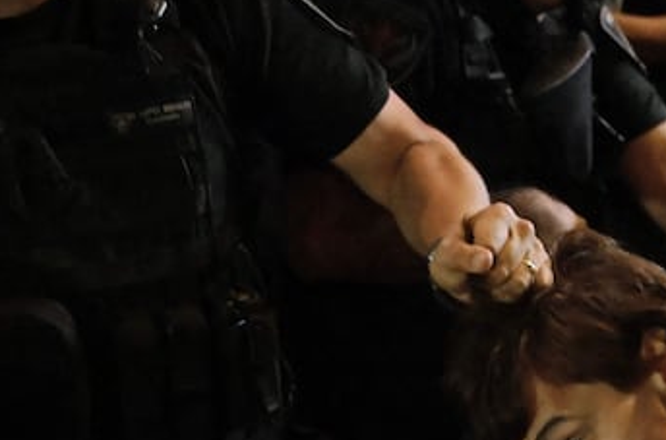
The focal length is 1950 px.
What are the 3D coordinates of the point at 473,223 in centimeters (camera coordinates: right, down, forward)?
(14, 0, 198)

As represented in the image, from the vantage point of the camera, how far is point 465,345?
2.07 m

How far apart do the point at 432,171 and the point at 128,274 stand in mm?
395

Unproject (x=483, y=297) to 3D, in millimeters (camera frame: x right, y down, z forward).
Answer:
(154, 80, 1995)

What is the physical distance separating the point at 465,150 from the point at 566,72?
22 cm

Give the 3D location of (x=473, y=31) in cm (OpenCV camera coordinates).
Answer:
(21, -28, 288)

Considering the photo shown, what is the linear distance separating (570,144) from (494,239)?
104cm

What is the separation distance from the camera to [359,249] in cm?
271

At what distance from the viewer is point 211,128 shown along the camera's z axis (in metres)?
2.11

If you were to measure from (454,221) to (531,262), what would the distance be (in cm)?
19

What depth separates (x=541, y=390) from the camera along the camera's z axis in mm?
1969

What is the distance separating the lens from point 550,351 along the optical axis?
1957mm

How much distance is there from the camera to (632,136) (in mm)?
3224

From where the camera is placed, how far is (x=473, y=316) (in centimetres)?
206

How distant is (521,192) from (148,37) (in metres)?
0.60

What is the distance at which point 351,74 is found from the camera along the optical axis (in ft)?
7.34

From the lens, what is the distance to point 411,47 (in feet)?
9.05
